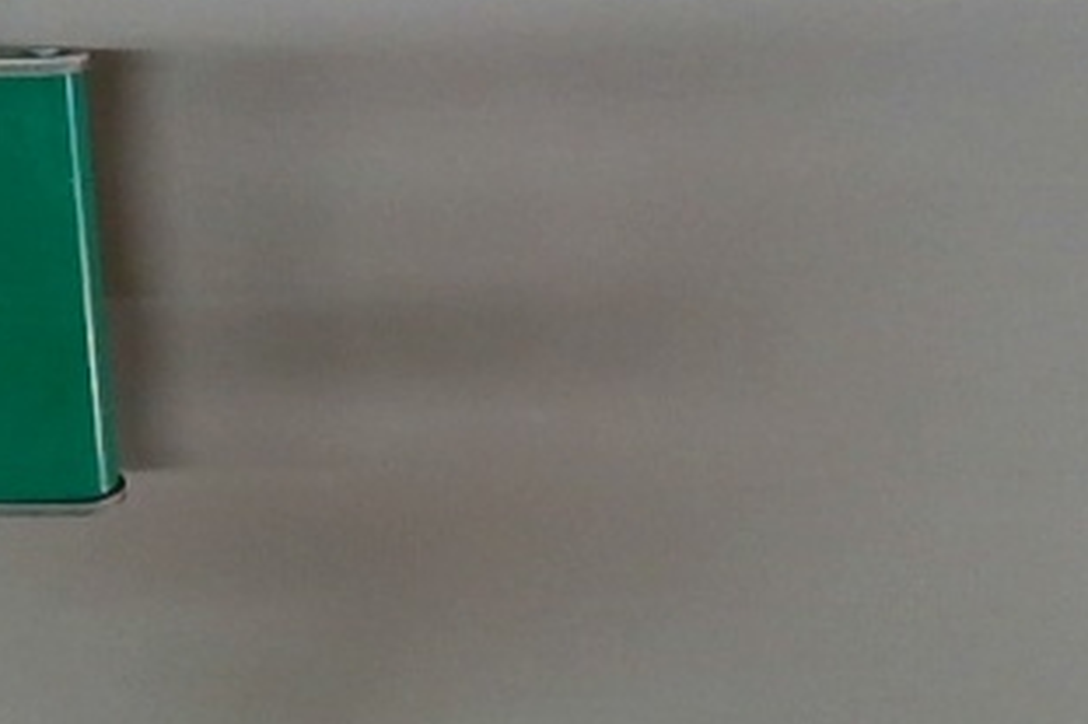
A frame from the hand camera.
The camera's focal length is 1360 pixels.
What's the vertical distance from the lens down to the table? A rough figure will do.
about 0.49 m

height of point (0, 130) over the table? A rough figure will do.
about 0.07 m

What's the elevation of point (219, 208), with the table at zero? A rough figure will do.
about 0.00 m

